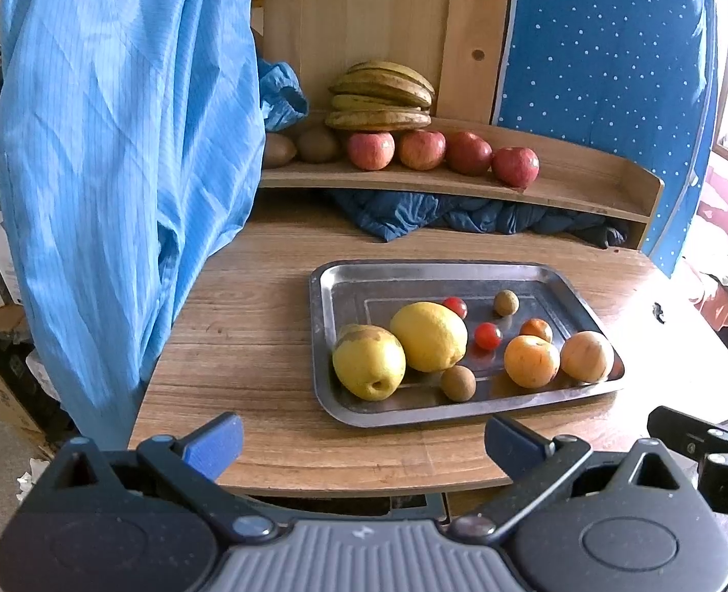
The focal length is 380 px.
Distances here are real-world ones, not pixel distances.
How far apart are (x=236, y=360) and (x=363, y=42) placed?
0.458 metres

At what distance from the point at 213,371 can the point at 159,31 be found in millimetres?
287

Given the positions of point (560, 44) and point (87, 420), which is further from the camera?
point (560, 44)

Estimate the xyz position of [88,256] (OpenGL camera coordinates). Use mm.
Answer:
(-214, 35, -237)

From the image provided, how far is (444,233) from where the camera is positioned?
506 millimetres

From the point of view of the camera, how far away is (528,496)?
0.211 feet

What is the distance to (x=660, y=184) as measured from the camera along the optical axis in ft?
1.532

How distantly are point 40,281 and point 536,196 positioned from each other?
1.893ft

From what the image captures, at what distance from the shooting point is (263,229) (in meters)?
0.478

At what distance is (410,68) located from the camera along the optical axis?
0.462 m

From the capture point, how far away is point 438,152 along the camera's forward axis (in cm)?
48.0

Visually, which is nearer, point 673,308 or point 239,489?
point 239,489

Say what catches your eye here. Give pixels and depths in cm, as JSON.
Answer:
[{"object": "tray", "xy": [340, 276], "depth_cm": 39.3}]

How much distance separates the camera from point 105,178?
0.754ft

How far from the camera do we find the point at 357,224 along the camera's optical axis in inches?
19.05

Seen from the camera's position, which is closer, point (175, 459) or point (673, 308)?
point (175, 459)

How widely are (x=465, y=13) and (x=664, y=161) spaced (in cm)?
44.9

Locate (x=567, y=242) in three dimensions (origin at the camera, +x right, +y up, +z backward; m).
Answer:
(0.314, 0.087, -0.522)
